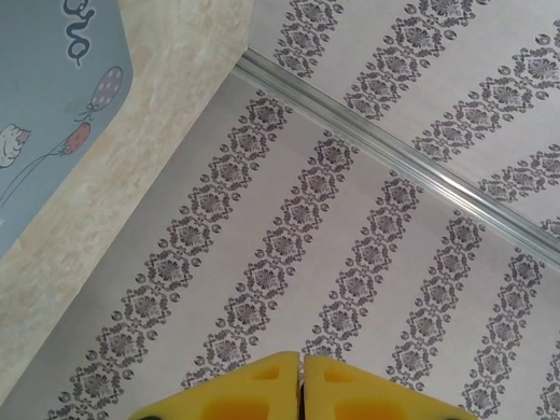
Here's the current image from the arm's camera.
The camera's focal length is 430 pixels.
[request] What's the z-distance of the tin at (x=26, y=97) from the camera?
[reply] 0.109 metres
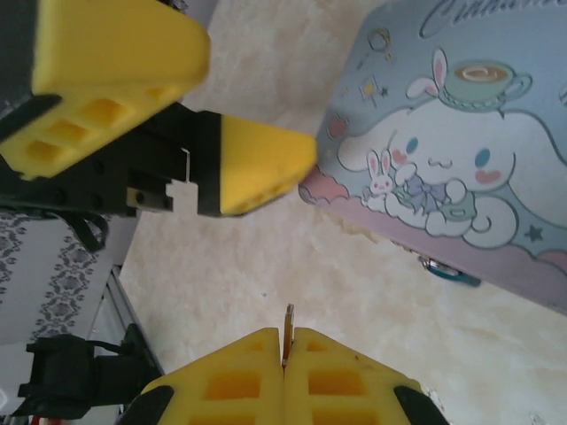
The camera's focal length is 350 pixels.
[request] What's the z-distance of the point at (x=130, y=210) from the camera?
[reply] 0.179 metres
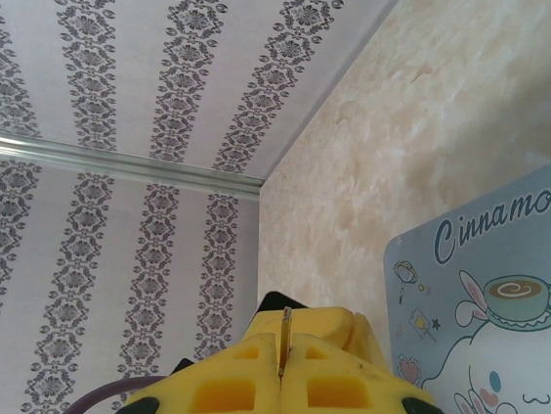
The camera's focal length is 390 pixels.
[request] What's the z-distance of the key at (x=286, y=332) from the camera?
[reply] 0.091 metres
